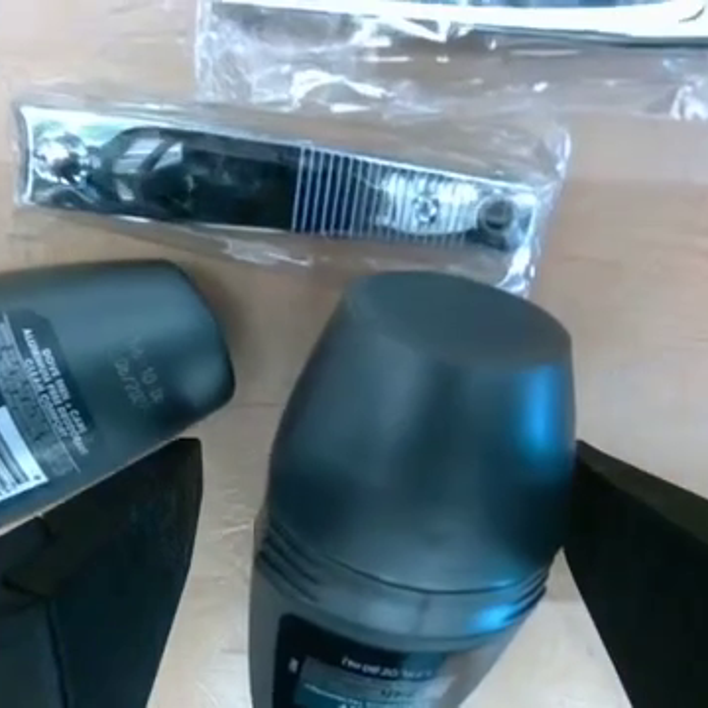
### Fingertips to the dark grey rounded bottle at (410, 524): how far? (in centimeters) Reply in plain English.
Straight-line range from the fingertips to the dark grey rounded bottle at (410, 524): 2.8cm.

